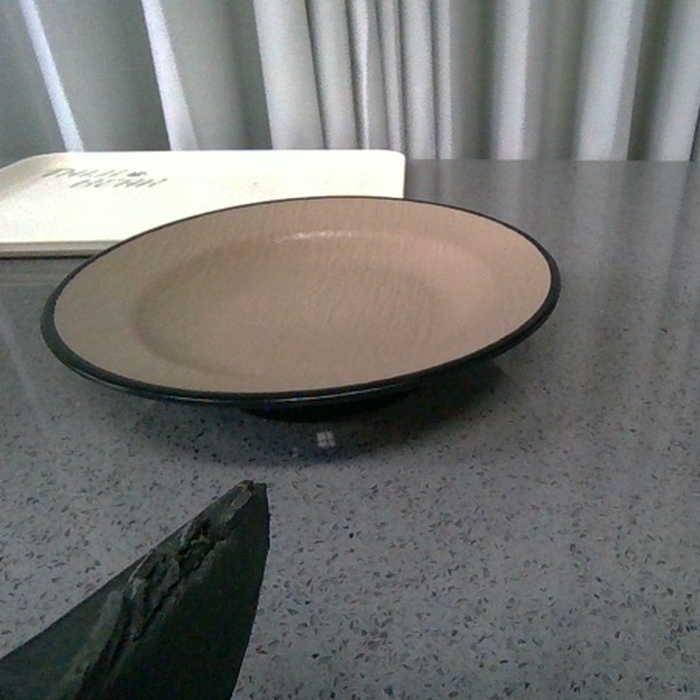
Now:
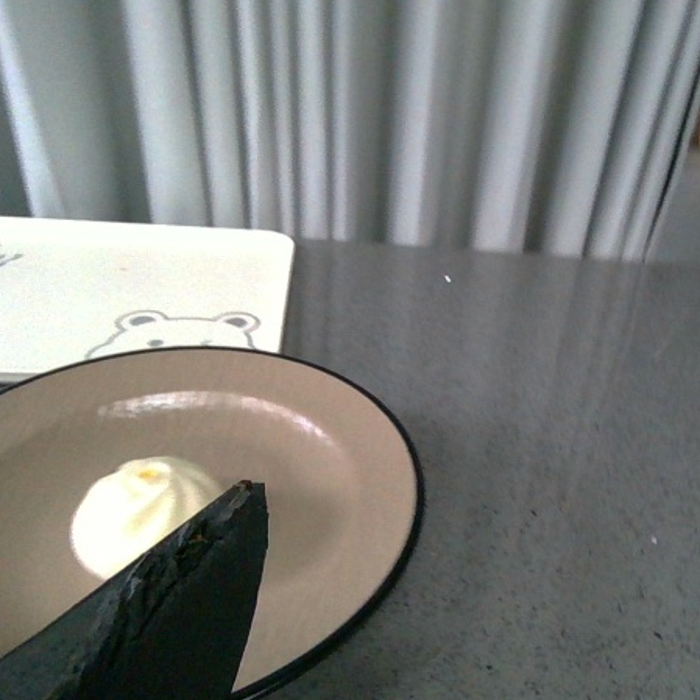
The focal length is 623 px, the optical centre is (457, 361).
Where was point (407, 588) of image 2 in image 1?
[544, 378]
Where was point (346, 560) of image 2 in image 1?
[489, 322]
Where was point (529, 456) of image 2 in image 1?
[653, 293]
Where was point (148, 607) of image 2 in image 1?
on the gripper
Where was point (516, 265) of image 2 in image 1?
[622, 169]
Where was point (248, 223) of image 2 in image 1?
[359, 147]
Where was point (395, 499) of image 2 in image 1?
[529, 281]
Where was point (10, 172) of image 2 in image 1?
[151, 119]
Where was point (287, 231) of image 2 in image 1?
[398, 151]
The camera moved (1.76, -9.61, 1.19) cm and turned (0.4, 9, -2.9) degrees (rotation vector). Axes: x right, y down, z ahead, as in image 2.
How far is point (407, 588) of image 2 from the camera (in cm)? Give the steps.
Match in image 1: (544, 378)
Lens distortion: small
Corrected for the turn = (544, 378) rotated by (-0.4, -9, 2.9) degrees = (445, 384)
Parallax in y = 384 - 588 = -204 px
Pixels from centre = 384 - 361 = 23 px
Depth = (focal length * move down - pixels from centre * move ahead) / parallax = (623 * (-9.61) - 23 * 1.19) / (-204) = (-5987.03 - 27.37) / (-204) = -6014.4 / (-204) = 29.5 cm
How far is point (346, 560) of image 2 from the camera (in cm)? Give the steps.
Match in image 1: (489, 322)
Lens distortion: small
Corrected for the turn = (489, 322) rotated by (-0.4, -9, 2.9) degrees = (393, 325)
Parallax in y = 325 - 560 = -235 px
Pixels from centre = 325 - 361 = -36 px
Depth = (focal length * move down - pixels from centre * move ahead) / parallax = (623 * (-9.61) - (-36) * 1.19) / (-235) = (-5987.03 - (-42.84)) / (-235) = -5944.19 / (-235) = 25.3 cm
